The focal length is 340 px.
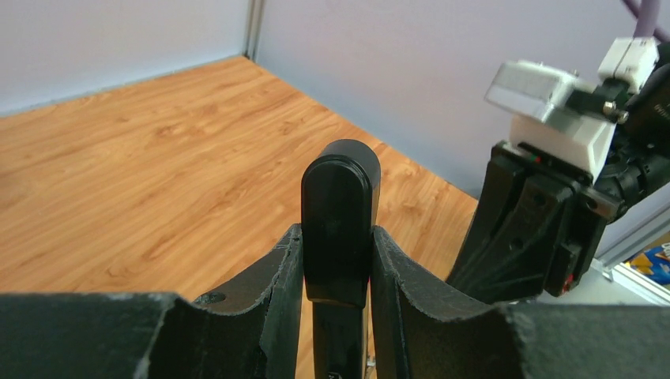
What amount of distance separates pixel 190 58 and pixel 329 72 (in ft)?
1.081

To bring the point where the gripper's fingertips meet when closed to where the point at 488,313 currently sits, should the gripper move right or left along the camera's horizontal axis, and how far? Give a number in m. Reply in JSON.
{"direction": "right", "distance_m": 0.018}

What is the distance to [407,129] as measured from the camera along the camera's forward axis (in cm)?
83.2

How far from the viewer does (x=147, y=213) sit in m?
0.480

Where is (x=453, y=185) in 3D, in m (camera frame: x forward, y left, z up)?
(0.783, -0.257, 0.015)

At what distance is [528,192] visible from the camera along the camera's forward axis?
0.201 metres

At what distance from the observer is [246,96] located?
30.46 inches

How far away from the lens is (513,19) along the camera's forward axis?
0.622m

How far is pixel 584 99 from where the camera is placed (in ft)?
0.531

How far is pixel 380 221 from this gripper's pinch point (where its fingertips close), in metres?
0.479

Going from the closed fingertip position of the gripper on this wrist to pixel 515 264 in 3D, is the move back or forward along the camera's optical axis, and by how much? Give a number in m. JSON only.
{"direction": "forward", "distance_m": 0.068}

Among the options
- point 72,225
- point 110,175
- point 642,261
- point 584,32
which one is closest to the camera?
point 72,225

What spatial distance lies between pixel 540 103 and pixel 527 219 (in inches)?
2.84

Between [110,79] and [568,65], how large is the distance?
2.824 feet

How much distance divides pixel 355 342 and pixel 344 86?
79.5cm

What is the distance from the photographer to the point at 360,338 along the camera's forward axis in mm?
139

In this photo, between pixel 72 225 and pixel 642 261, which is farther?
pixel 642 261

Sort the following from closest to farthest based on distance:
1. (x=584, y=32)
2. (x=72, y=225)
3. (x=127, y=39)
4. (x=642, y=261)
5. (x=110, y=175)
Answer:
(x=72, y=225) < (x=110, y=175) < (x=584, y=32) < (x=127, y=39) < (x=642, y=261)

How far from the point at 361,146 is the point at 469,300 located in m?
0.073

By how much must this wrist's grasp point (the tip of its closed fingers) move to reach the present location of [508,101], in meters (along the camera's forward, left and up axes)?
(0.033, -0.091, 0.067)

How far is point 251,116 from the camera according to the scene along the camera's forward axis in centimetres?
72.4

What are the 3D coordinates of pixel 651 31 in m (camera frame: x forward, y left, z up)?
(0.153, -0.141, 0.073)

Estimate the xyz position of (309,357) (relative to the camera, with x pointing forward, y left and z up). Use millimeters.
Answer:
(413, 39, -200)

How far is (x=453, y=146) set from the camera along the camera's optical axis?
793mm

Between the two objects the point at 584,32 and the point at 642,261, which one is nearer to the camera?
the point at 584,32

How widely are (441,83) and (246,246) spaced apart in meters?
0.534

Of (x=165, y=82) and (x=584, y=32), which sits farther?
(x=165, y=82)
